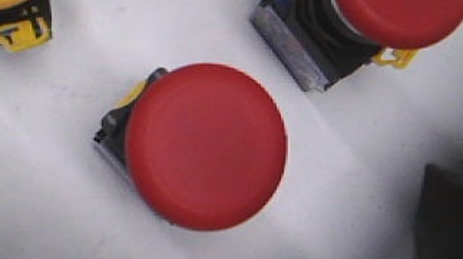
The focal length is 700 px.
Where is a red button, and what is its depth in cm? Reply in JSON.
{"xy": [205, 143], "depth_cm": 15.9}
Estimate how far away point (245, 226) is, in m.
0.233
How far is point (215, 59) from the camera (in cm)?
24.0
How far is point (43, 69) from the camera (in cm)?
22.8
